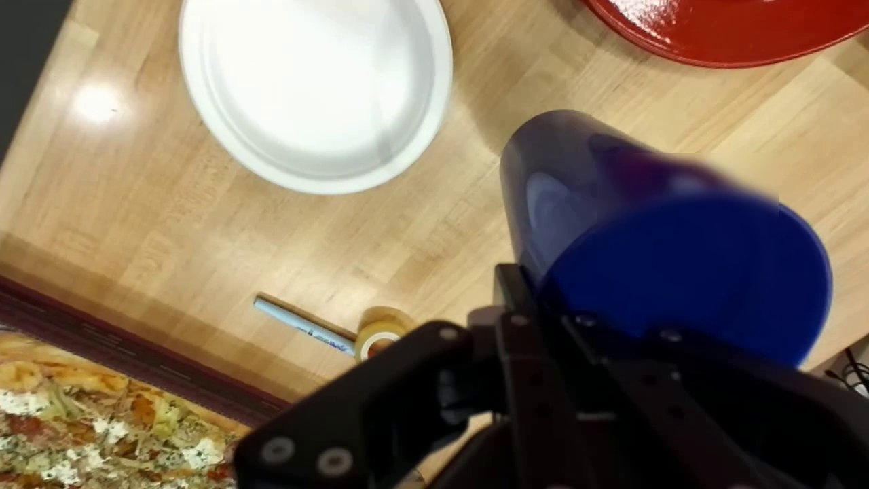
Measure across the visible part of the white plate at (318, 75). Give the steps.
Real span ≈ 15.0 cm
Opposite edges: (191, 97), (448, 97)
Span in pixels = 448 - 191 = 257 px
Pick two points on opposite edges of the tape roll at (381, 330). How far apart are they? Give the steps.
Real span ≈ 3.8 cm
Opposite edges: (355, 349), (396, 323)
Span in pixels = √((396 - 355)² + (349 - 323)²) = 49 px
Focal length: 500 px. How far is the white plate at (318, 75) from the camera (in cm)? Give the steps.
Depth = focal length × real span / span in pixels = 500 × 15.0 / 257 = 29.2 cm
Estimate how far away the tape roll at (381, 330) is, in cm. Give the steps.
Depth = focal length × real span / span in pixels = 500 × 3.8 / 49 = 38.8 cm
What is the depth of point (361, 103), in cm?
30.5
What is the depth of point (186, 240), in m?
0.36
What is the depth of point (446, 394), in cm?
12.0
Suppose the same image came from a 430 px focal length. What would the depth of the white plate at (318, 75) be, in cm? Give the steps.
Depth = focal length × real span / span in pixels = 430 × 15.0 / 257 = 25.1 cm
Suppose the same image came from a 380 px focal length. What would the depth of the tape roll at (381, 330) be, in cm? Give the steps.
Depth = focal length × real span / span in pixels = 380 × 3.8 / 49 = 29.5 cm
